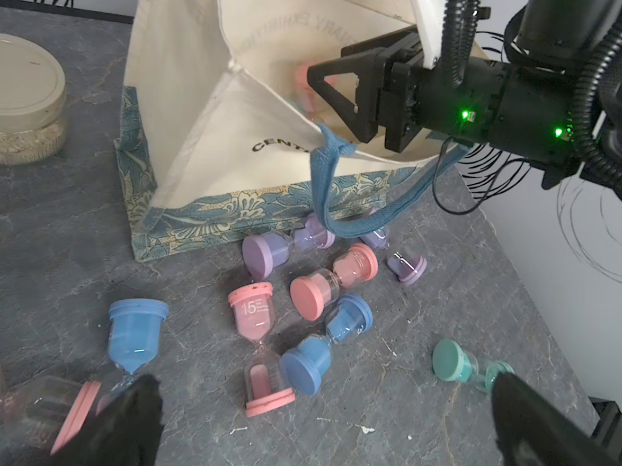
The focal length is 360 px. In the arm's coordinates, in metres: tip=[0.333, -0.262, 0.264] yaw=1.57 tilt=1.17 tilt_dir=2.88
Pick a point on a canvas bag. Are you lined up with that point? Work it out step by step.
Canvas bag: at (252, 4)
Where the gripper would land, going straight down: (152, 433)
Error right in the picture ≈ -0.025 m (as if seen from straight overhead; perspective puts the point's pixel right of the landing spot)
Error up in the picture ≈ 0.273 m
Picture right, in the arm's axes = (cos(yaw), sin(yaw)) = (cos(1.57), sin(1.57)) = (0.001, 1.000)
Picture up, in the arm's axes = (-sin(yaw), cos(yaw)) = (-1.000, 0.001)
Move = error right * picture right + error up * picture up = -0.025 * (0.001, 1.000) + 0.273 * (-1.000, 0.001) = (-0.273, -0.025) m
New position = tip + move = (0.333, -0.262) + (-0.273, -0.025) = (0.060, -0.287) m
Length of the move = sqrt((-0.273)^2 + (-0.025)^2) = 0.274 m
Lined up (within 0.02 m)? 0.274 >= 0.02, so no
